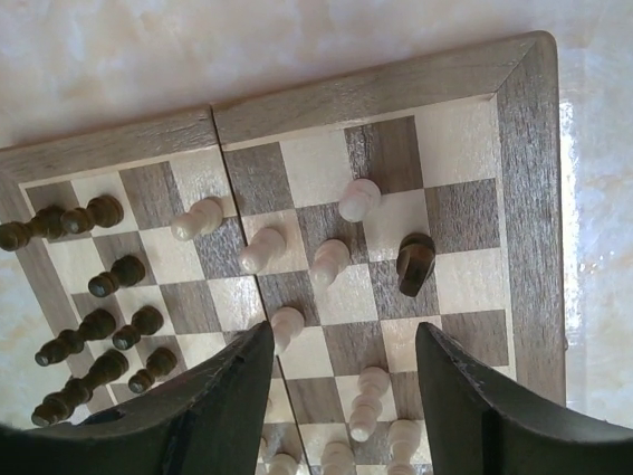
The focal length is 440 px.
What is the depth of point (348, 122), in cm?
18.5
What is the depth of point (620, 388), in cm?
23.4
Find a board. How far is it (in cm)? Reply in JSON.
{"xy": [451, 131], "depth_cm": 17.9}
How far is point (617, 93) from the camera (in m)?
0.185
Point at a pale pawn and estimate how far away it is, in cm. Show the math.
Position in the image: (374, 380)
Edges: (352, 400), (381, 408)
Size in pixels = √((381 − 352)² + (408 − 400)²) = 30 px
Physical size ≈ 1.4 cm
Depth = focal length × physical size ÷ size in pixels = 440 × 1.4 ÷ 30 = 20.5 cm
